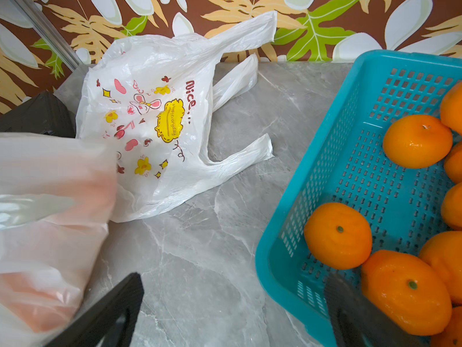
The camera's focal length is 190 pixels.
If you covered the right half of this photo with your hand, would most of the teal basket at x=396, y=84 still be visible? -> no
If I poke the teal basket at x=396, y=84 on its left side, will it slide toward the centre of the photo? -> no
